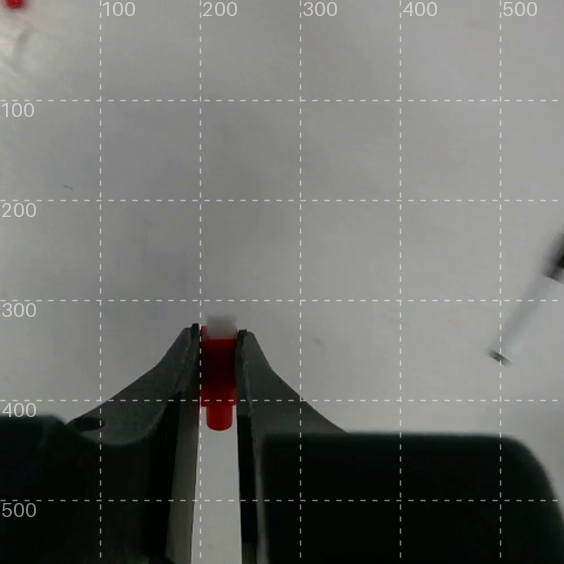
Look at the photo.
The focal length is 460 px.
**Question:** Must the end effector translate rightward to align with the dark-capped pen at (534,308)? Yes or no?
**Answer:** yes

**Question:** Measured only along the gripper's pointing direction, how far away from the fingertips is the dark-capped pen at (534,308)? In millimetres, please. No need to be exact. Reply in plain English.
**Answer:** The axial distance from the jaws to the dark-capped pen at (534,308) is 122 millimetres.

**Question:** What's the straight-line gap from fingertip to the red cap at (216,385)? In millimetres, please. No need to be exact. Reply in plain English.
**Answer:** The distance separating the red cap at (216,385) from the fingertips is 15 millimetres.

